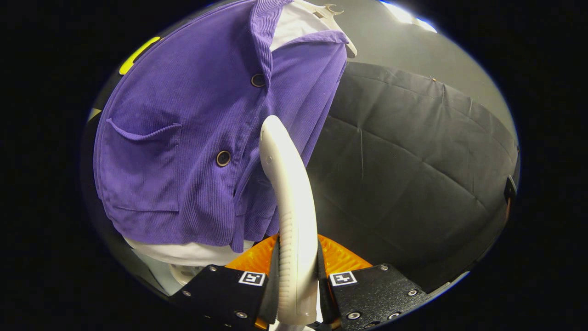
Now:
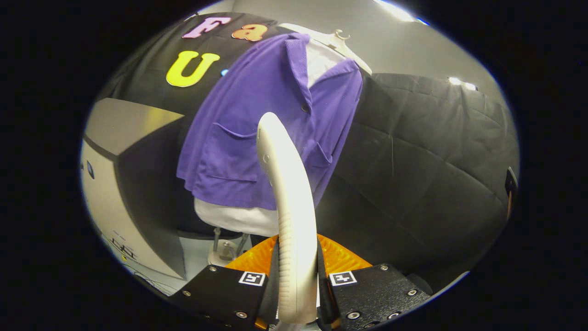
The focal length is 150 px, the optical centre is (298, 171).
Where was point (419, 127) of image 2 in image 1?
[395, 122]
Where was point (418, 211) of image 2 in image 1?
[394, 213]
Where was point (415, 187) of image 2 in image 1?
[390, 187]
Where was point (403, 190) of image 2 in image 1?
[375, 190]
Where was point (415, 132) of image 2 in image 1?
[390, 127]
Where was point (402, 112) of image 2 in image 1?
[374, 104]
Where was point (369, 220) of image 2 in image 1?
[336, 224]
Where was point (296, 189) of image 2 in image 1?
moved
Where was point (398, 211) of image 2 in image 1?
[370, 213]
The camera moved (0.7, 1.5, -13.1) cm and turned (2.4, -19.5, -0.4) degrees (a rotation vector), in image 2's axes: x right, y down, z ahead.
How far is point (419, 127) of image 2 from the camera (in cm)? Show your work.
Match in image 1: (395, 122)
Lens distortion: too large to triangulate
Estimated depth ~ 47.2 cm
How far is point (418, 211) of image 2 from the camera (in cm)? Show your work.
Match in image 1: (394, 213)
Lens distortion: too large to triangulate
Estimated depth ~ 42.7 cm
